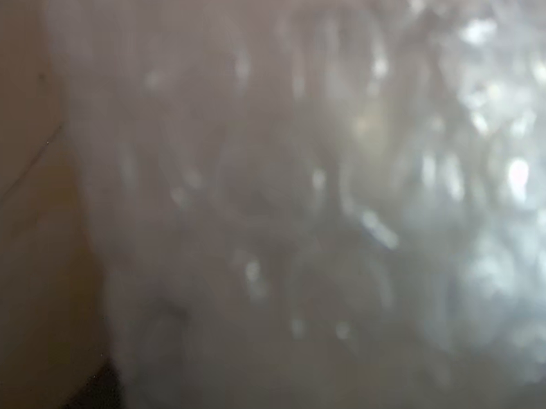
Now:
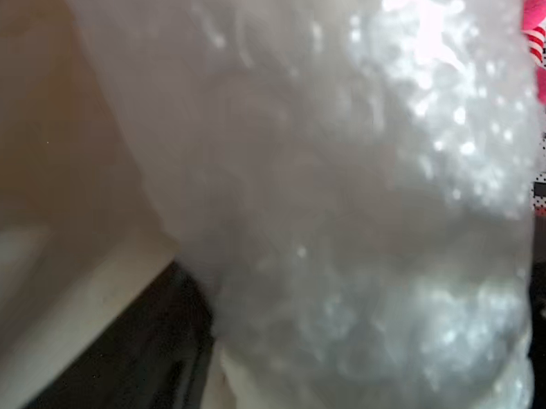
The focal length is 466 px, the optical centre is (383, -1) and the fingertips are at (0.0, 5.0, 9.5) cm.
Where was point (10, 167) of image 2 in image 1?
[18, 394]
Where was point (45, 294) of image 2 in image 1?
out of view
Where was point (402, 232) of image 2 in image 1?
out of view
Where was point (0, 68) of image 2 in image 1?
[6, 275]
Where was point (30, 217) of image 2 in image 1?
out of view
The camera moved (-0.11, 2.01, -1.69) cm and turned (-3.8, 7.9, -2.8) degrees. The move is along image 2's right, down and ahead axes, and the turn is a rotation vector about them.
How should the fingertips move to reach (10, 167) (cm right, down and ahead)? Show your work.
Match in image 1: (18, 394)
Lens distortion: small
With the camera's turn undone = (18, 394) rotated by (3.8, -7.9, 2.8) degrees = (-95, 369)
Disparity in y = 369 - 167 = 202 px
Pixels from centre = 369 - (-1) = 370 px
Depth = (focal length * move down - pixels from centre * move ahead) / disparity = (466 * 2.01 - 370 * (-1.69)) / 202 = (936.66 - (-625.3)) / 202 = 1561.96 / 202 = 7.7 cm
Right of the camera: about -6.2 cm
Down from the camera: about 2.6 cm
Offset = (right, down, depth) - fingertips = (-6.2, 2.6, 7.7) - (0.0, 5.0, 9.5) = (-6.2, -2.4, -1.8) cm
Between the fingers? no
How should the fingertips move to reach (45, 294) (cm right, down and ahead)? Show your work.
Match in image 1: out of view, so can't triangulate
Depth: about 8.8 cm
Right of the camera: about -6.4 cm
Down from the camera: about 5.2 cm
Offset = (right, down, depth) - fingertips = (-6.4, 5.2, 8.8) - (0.0, 5.0, 9.5) = (-6.4, 0.2, -0.7) cm
Between the fingers? no
